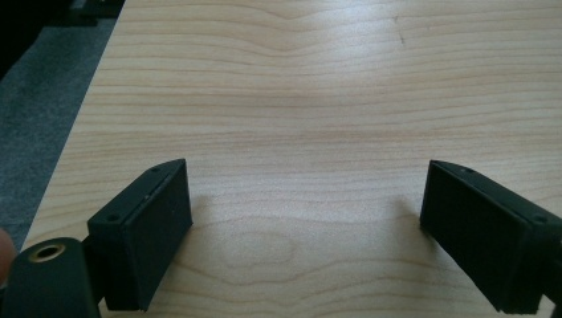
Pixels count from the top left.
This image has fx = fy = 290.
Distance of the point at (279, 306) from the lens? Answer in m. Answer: Around 0.089 meters.
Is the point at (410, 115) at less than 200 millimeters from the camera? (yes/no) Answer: yes
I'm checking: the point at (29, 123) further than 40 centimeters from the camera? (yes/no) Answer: yes
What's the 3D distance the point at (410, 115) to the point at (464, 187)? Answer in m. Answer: Roughly 0.058 meters in a straight line.
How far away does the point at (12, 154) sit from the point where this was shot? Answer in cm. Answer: Close to 84.3 centimeters.
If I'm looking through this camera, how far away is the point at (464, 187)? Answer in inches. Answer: 2.9 inches, roughly.
